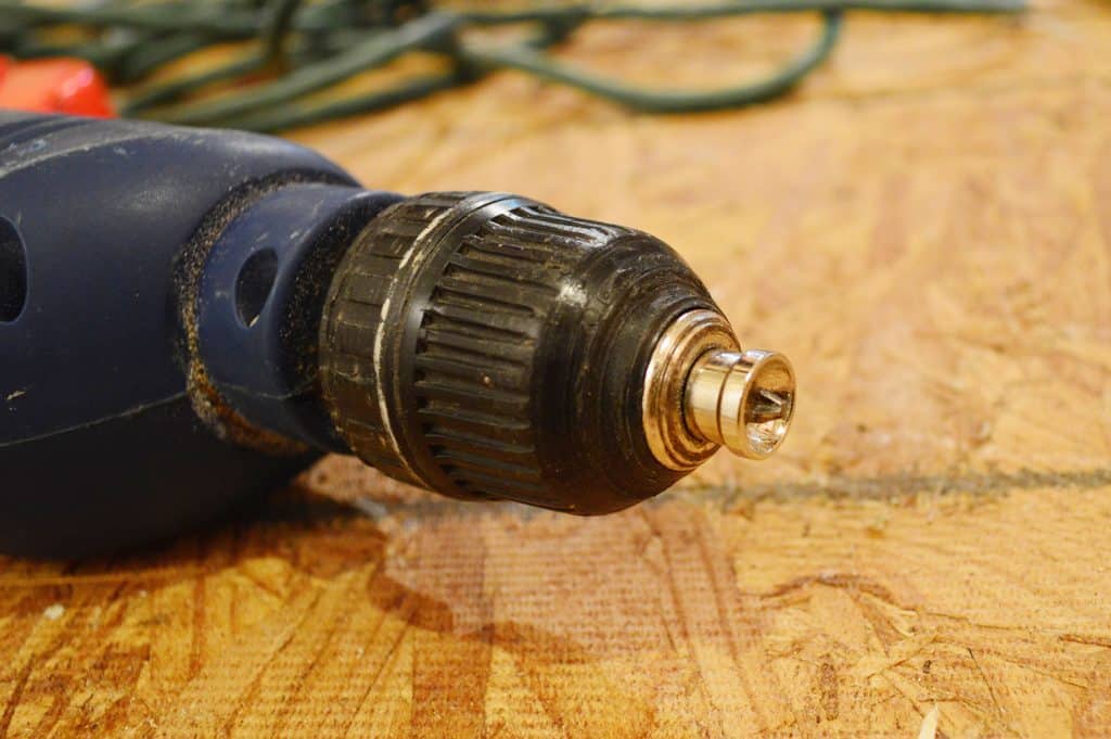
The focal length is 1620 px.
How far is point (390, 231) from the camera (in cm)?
23.1
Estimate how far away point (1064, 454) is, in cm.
26.9
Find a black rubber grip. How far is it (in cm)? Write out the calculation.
Position in the image: (500, 349)
Edges: (327, 313), (640, 379)
Apparent size = √((640 - 327)² + (379 - 313)²) = 320 px
Physical size ≈ 4.3 cm
Distance from the camera = focal length · physical size / apparent size = 1620 · 4.3 / 320 = 21.8 cm
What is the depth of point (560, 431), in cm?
21.3
